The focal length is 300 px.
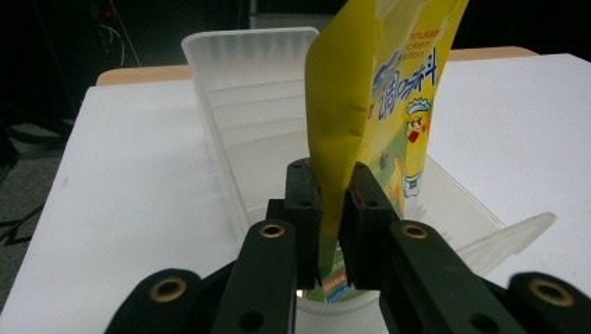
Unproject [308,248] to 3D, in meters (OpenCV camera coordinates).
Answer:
(0.003, 0.021, 0.079)

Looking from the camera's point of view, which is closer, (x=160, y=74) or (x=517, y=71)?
(x=160, y=74)

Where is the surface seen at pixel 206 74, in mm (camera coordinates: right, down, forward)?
(-75, -78, 255)

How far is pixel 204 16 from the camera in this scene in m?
1.356

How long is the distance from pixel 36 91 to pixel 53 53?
15.9 cm

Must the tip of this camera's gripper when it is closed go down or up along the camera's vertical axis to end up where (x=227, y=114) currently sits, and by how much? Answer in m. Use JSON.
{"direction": "up", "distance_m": 0.055}

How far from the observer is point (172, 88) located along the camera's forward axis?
14.00 inches

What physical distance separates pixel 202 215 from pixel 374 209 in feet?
0.564

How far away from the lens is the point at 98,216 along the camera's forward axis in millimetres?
213

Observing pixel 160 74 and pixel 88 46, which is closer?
pixel 160 74

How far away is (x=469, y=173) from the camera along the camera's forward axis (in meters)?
0.281

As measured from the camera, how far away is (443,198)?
0.209m

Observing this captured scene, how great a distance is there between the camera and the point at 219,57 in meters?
0.254

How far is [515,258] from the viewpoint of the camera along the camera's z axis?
0.702ft

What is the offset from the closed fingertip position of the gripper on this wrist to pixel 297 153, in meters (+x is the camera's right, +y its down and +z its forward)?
(-0.008, -0.020, 0.162)

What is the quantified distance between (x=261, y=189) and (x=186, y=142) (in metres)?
0.095

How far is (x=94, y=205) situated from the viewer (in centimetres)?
22.0

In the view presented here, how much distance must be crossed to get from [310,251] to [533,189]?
285 millimetres

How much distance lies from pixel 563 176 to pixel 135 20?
5.672 ft

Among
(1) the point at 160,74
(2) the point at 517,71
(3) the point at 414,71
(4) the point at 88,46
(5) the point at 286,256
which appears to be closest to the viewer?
(5) the point at 286,256

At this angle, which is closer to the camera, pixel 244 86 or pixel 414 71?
pixel 414 71

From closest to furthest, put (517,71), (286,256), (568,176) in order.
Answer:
(286,256)
(568,176)
(517,71)

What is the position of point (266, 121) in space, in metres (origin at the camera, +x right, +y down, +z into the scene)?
(-0.027, -0.043, 0.289)

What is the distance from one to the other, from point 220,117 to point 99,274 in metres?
0.149

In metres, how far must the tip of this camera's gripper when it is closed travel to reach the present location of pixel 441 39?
0.094

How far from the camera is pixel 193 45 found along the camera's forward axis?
233mm

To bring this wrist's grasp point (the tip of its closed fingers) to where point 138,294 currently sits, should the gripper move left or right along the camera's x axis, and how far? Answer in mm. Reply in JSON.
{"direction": "left", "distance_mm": 38}
